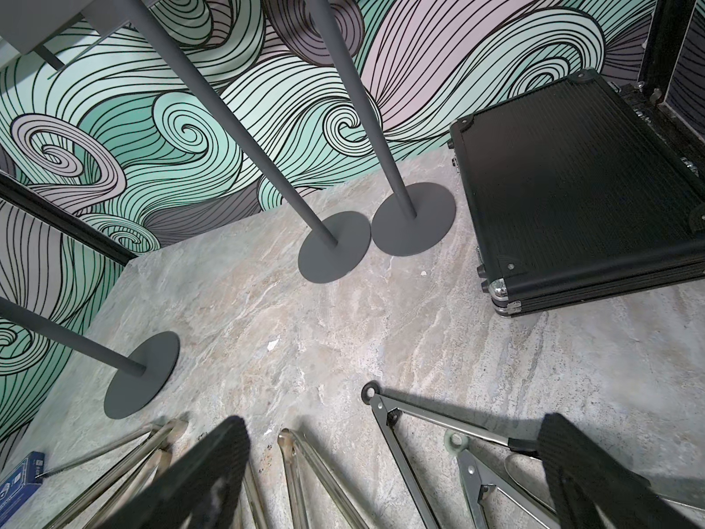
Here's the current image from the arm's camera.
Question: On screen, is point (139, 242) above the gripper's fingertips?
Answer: yes

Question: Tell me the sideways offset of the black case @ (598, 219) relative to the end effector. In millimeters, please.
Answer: 210 mm right

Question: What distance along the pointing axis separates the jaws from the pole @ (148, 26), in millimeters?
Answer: 266 mm

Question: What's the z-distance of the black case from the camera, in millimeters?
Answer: 300 mm

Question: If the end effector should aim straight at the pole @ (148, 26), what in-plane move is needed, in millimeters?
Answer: 221 mm left / 146 mm up

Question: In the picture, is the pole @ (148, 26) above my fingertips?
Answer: yes

